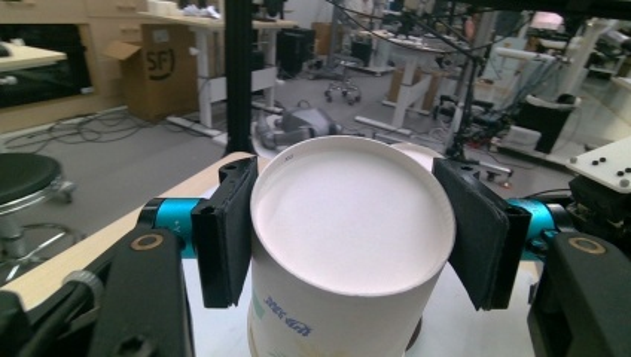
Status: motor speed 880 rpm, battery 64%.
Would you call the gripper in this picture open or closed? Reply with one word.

Open

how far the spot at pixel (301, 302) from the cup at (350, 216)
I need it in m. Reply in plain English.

approx 0.027 m

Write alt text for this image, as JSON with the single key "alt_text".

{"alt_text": "A robot gripper with black fingers on either side of a white paper container, with a cluttered workshop in the background."}

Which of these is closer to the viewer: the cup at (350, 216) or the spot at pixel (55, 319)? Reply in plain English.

The spot at pixel (55, 319) is nearer the lens.

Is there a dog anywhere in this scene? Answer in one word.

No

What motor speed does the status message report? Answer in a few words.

880 rpm

